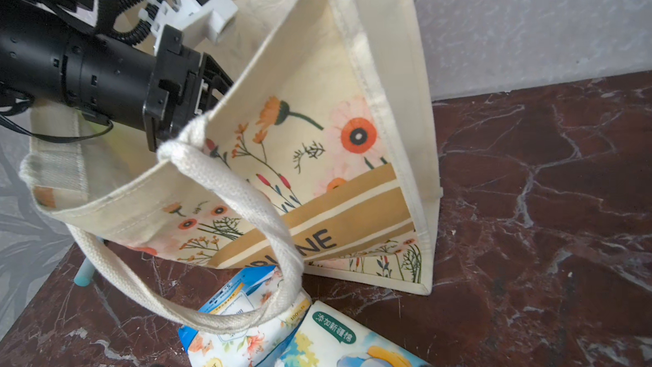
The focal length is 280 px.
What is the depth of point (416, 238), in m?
0.285
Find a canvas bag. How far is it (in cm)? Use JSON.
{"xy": [318, 134], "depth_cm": 18.1}
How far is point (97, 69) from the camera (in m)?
0.198
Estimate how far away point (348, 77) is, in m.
0.154
